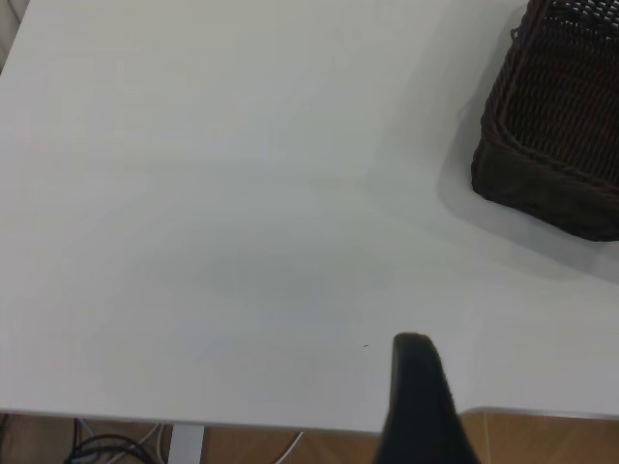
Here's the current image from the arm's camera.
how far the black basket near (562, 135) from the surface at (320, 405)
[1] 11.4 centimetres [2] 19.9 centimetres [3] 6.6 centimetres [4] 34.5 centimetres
4

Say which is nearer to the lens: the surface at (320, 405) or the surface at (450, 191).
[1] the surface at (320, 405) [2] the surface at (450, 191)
1

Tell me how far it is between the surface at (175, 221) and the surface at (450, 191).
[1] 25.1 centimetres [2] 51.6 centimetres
1

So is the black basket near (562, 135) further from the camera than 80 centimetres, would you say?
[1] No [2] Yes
1

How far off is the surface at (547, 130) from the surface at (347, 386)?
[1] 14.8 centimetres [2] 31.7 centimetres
2

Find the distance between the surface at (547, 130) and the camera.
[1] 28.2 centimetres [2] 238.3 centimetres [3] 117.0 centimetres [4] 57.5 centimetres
4

